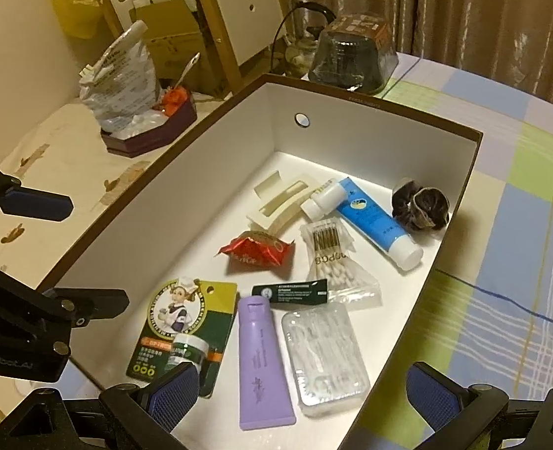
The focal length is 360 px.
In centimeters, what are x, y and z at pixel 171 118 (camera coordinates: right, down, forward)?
(-29.2, -30.2, 98.3)

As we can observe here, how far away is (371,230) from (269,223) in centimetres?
10.0

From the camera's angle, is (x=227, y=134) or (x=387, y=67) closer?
(x=227, y=134)

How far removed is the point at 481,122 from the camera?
0.482 m

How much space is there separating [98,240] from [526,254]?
0.419 meters

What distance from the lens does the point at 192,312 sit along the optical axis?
0.335 metres

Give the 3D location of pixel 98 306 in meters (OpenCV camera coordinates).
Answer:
(-0.092, 0.039, 0.171)

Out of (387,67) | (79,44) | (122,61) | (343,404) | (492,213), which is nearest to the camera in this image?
(343,404)

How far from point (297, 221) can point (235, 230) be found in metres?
0.067

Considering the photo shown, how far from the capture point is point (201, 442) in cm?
26.0

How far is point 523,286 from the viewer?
1.016 feet

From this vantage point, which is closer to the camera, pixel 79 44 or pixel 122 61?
pixel 122 61

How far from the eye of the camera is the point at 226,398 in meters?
0.282

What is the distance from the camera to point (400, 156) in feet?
1.211

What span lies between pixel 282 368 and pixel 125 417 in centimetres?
23.0

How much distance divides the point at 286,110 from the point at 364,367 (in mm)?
292

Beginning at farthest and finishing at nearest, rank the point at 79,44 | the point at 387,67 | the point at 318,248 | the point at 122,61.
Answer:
the point at 79,44 > the point at 122,61 > the point at 387,67 > the point at 318,248

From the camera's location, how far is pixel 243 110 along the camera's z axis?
0.388 metres

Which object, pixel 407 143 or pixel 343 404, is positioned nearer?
pixel 343 404

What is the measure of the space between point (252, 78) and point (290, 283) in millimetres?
1064

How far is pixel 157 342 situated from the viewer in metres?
0.320

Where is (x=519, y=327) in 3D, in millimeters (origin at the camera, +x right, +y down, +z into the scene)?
(228, 89, 283)

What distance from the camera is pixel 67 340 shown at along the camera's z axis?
0.133m
